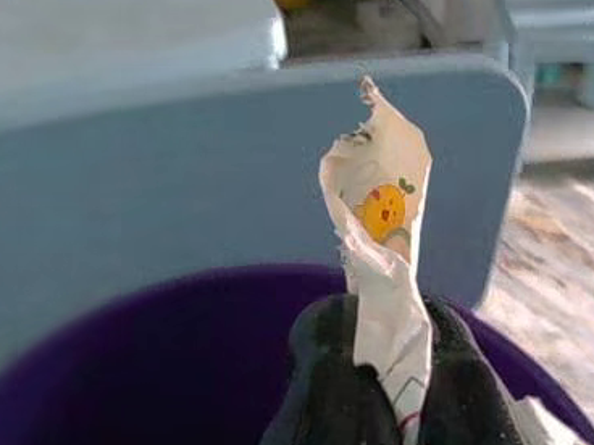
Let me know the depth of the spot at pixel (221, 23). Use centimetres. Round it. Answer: 81
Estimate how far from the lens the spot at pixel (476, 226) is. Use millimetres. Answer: 419
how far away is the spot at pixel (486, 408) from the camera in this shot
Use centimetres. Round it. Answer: 6
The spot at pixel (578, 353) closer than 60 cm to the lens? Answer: nope
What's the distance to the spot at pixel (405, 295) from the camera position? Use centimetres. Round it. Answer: 8
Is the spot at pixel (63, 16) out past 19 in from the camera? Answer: yep
